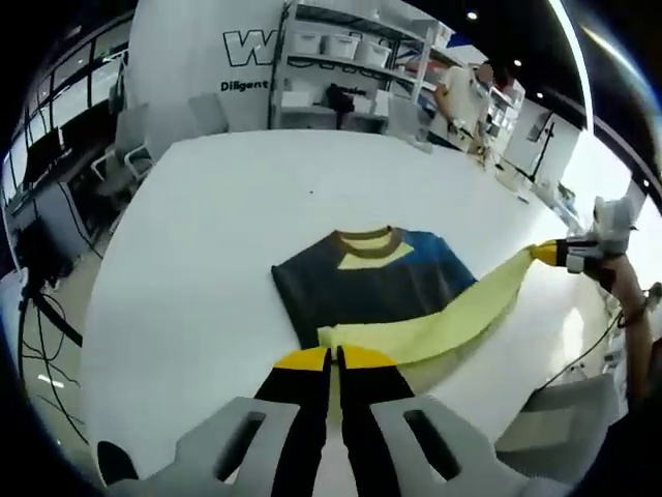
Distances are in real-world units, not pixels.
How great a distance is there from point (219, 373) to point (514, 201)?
1.31 m

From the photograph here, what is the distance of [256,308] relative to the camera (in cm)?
26.4

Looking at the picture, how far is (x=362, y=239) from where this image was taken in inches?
15.35

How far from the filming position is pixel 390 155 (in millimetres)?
814

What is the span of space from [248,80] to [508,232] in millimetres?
2610

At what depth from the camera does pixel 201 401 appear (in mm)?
161

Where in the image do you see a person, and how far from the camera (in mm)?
(465, 93), 1043 mm

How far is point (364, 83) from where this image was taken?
224.7cm

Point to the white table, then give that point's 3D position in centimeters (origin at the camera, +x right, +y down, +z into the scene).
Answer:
(228,238), at (-18.5, -1.6, 34.3)

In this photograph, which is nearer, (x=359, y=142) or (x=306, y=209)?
(x=306, y=209)

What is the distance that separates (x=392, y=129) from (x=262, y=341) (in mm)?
2037

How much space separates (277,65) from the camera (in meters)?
1.68

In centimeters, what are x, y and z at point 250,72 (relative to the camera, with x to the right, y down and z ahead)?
(-92.3, -188.9, 167.3)

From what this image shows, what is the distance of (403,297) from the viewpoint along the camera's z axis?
0.31 meters

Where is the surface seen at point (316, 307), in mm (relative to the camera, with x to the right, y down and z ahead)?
(-26, 76, 275)

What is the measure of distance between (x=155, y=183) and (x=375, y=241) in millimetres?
602

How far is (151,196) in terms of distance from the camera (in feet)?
1.30

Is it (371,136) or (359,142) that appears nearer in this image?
(359,142)

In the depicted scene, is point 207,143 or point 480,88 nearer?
point 207,143
